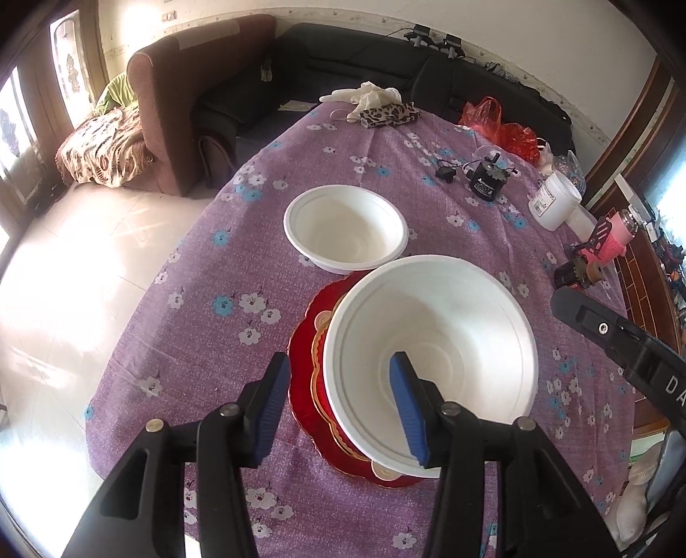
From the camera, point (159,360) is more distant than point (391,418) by 4.1 centimeters.
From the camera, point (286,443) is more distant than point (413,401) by 11.8 centimeters.
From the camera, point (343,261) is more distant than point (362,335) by 12.1 centimeters.
